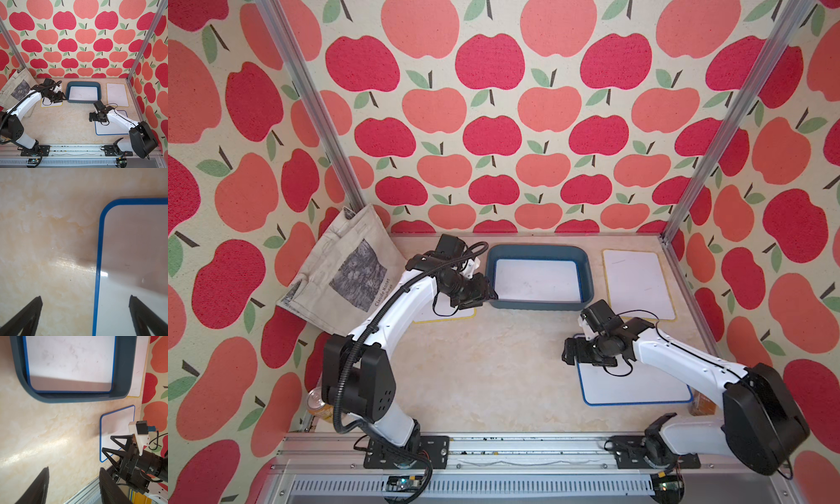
Calculate the end-effector-frame translation, excluding approach, that aligns the gripper with the blue-rimmed whiteboard at (69, 357). I need it in m. Digits only. Use signs: + is right and down.
(-0.013, -0.108)

Along the approach vector, what's the offset from the TCP to the blue-rimmed whiteboard at (69, 357) in m? Digits only.
0.212

